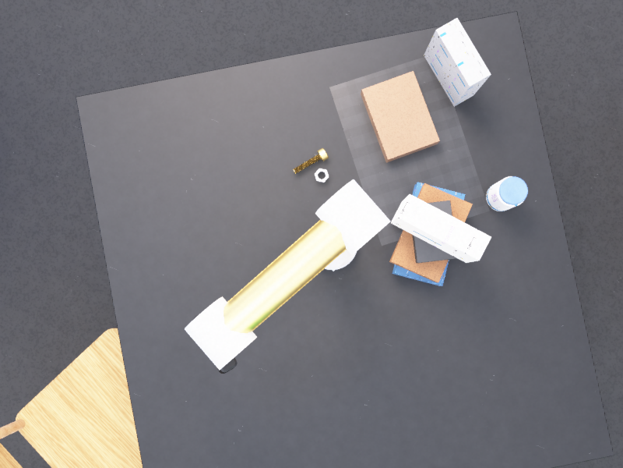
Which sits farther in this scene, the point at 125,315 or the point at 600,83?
the point at 600,83

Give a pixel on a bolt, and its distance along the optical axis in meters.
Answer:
(312, 161), 2.126 meters

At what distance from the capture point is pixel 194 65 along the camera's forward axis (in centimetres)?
300.0

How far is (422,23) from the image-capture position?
9.880 ft

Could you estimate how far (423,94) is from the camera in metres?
2.158

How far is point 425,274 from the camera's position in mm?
2026

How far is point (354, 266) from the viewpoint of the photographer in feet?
6.982

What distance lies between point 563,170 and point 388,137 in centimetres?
112.2

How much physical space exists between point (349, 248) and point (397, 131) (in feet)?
2.072

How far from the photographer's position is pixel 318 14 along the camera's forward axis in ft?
9.886

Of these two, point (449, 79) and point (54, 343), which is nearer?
point (449, 79)

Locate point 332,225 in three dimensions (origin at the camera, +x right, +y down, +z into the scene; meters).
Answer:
(0.039, -0.017, 1.548)

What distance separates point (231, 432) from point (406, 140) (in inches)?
33.46

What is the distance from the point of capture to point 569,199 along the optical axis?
2.969m

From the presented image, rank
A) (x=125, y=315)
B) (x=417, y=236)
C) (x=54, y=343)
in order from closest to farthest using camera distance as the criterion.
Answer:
(x=417, y=236)
(x=125, y=315)
(x=54, y=343)

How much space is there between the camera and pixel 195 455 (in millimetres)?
2096

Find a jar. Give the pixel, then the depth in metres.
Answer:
(507, 193), 1.991 metres

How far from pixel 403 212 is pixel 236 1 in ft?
4.880

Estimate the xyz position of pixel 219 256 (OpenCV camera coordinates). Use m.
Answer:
(-0.234, 0.056, 2.129)
